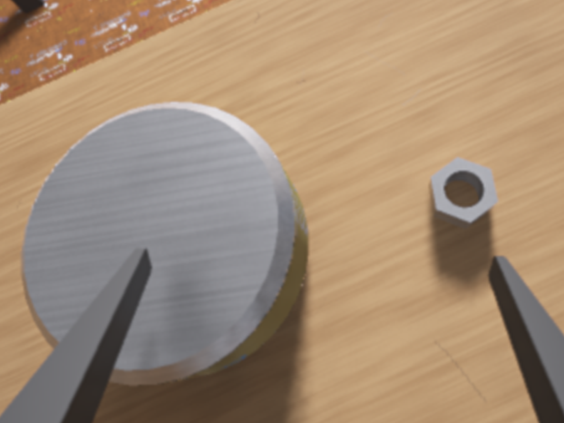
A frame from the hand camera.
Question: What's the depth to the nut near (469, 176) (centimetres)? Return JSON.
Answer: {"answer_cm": 15.4}

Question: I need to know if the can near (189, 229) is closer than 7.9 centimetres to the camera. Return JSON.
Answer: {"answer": false}

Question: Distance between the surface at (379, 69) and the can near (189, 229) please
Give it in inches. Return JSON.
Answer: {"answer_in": 3.8}

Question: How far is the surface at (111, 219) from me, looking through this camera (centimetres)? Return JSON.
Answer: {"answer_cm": 14.5}

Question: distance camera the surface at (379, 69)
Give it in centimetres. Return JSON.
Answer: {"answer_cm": 17.8}

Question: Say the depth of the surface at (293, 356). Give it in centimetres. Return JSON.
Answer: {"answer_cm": 15.8}

